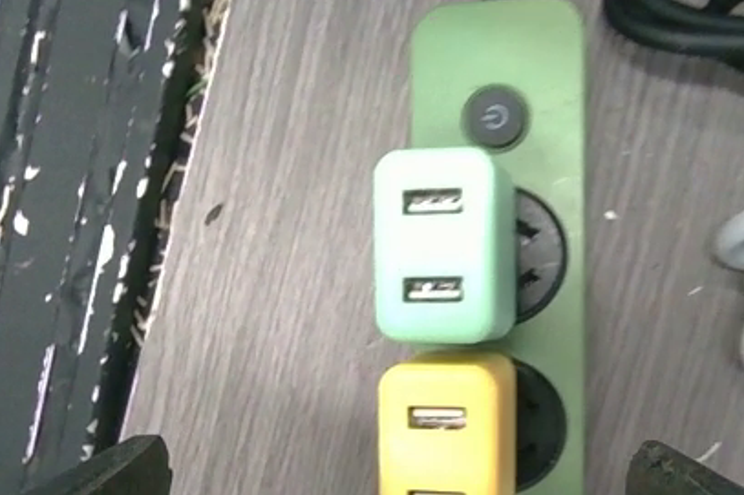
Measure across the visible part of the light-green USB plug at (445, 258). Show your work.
Actual span: about 4.0 cm
Endpoints: (443, 149), (447, 344)
Span in pixels = sqrt((447 - 443)^2 + (344 - 149)^2) = 195 px
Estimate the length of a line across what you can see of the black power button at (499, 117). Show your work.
Actual span: about 1.5 cm
Endpoints: (465, 117), (525, 117)
Span in pixels = 525 - 465 = 60 px
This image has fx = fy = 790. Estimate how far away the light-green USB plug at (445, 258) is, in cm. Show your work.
Depth = focal length * actual span / span in pixels = 790 * 4.0 / 195 = 16.2 cm
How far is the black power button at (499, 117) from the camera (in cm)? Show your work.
Depth = focal length * actual span / span in pixels = 790 * 1.5 / 60 = 19.8 cm
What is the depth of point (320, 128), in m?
0.238
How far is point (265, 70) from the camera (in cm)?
23.8
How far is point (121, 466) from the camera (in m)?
0.129
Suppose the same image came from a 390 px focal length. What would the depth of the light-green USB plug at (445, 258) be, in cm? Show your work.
Depth = focal length * actual span / span in pixels = 390 * 4.0 / 195 = 8.0 cm
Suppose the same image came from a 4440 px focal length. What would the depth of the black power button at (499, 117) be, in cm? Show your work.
Depth = focal length * actual span / span in pixels = 4440 * 1.5 / 60 = 111.0 cm
